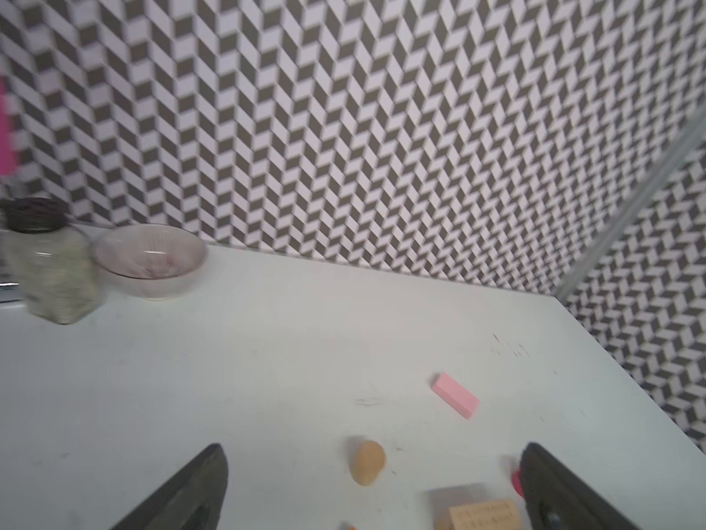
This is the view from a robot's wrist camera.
The spot at pixel x=326, y=55 has a depth from the camera of 0.448 m.
Between the spot at pixel x=317, y=278 and the spot at pixel x=548, y=217, the one lying at greater depth is the spot at pixel x=548, y=217.
The spot at pixel x=95, y=458 and the spot at pixel x=317, y=278 sit about 0.353 m from each other.
